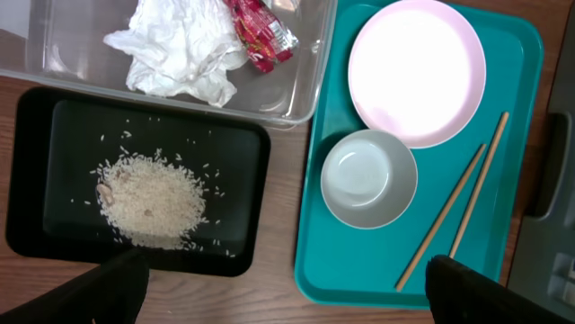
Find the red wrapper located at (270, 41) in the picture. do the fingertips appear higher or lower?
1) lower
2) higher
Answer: 1)
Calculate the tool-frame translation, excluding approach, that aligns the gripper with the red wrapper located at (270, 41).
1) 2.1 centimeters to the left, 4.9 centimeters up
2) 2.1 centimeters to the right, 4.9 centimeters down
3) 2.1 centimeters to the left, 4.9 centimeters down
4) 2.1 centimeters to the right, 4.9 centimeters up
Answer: 1)
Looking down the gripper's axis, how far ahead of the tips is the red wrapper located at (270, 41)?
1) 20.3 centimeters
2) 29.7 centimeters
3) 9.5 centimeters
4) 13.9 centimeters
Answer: 2)
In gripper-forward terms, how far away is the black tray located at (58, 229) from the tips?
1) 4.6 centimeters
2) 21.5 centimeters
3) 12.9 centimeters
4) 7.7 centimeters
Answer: 2)
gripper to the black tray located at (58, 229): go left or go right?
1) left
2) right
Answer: 1)
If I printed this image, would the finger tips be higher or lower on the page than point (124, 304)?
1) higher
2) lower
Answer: 1)
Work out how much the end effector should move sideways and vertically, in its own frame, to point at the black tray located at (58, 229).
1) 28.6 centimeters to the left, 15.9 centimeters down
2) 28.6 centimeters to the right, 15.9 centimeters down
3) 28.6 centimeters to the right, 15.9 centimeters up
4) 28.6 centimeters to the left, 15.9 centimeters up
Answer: 1)
